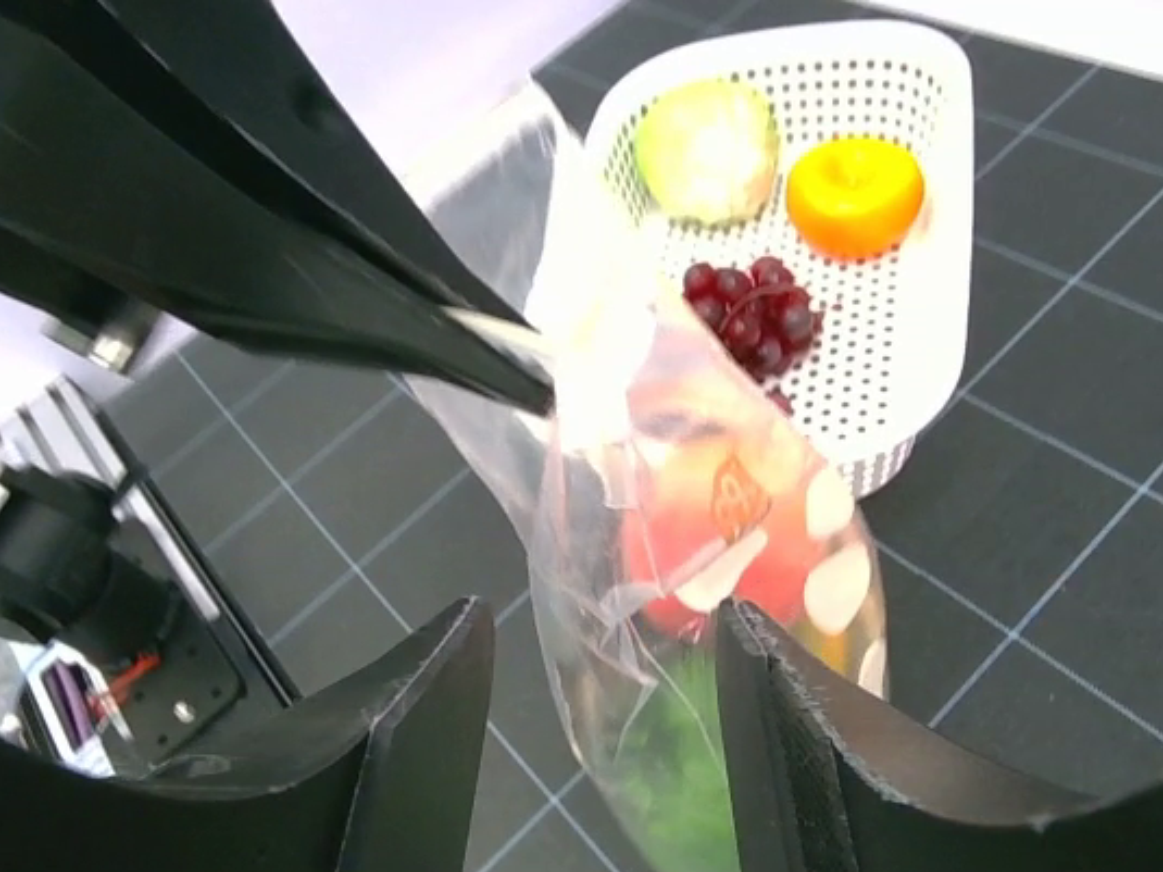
Operator: For my lab report, what is the width of the orange fruit seen at (x=857, y=190)?
(1) 84 mm
(2) 163 mm
Robot: (1) 84 mm
Operator: Edge to edge, how wide is the pale green vegetable seen at (x=707, y=135)?
(1) 268 mm
(2) 95 mm
(3) 451 mm
(4) 160 mm
Robot: (2) 95 mm
Operator: Checking: how far is the orange fruit seen at (x=857, y=190) from my camera right now?
(1) 1113 mm
(2) 523 mm
Robot: (2) 523 mm
Operator: Measure the orange fruit seen at (x=857, y=190) to the white basket seen at (x=881, y=370), straight line.
(1) 115 mm
(2) 165 mm
Robot: (1) 115 mm
